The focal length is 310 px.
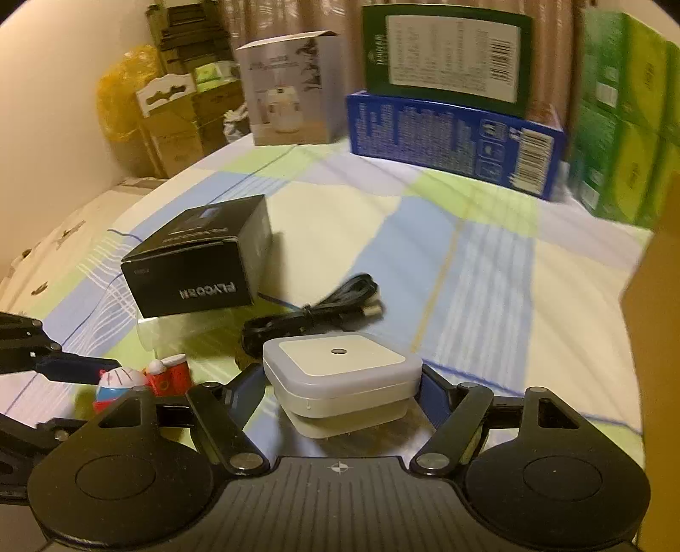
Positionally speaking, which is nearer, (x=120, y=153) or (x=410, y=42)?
(x=410, y=42)

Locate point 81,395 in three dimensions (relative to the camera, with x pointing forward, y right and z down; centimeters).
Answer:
(17.7, -20.0, 7.8)

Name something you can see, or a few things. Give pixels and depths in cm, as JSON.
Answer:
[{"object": "white square night light", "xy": [340, 374], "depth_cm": 10.6}]

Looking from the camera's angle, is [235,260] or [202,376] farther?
[202,376]

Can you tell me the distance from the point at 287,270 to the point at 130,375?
15.0cm

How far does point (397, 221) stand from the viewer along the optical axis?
29.2 cm

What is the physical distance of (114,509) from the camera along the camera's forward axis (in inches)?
1.37

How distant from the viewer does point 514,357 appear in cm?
18.0

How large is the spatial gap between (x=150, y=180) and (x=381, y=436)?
1.481 m

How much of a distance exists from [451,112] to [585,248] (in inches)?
8.33

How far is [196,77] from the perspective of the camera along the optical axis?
108.3 cm

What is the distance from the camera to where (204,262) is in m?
0.167

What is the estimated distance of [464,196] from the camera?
320 millimetres

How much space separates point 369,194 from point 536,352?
23.3cm

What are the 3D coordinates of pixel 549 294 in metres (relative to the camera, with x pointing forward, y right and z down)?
(0.212, 0.166, 0.000)

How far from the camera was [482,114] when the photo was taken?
290 mm

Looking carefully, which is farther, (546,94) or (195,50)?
(195,50)

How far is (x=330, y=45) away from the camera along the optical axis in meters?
0.373
